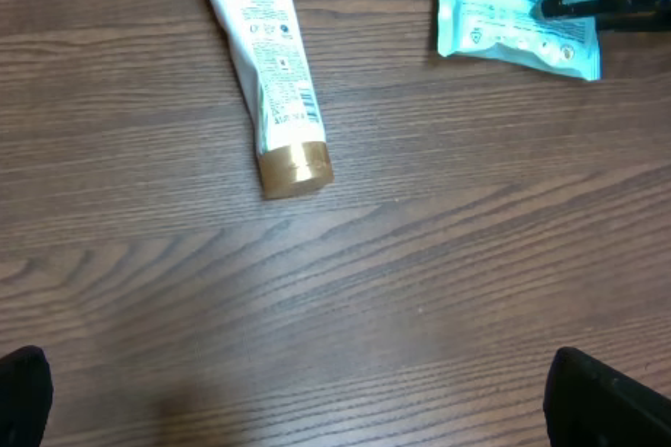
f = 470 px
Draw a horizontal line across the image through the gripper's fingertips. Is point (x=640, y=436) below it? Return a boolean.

True.

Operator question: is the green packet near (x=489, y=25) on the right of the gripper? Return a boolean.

True

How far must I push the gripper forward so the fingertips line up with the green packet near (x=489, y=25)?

30.6cm from the fingertips.

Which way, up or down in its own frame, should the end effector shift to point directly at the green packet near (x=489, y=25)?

Shift up.

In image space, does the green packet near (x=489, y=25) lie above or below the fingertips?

The green packet near (x=489, y=25) appears above the fingertips in the image.

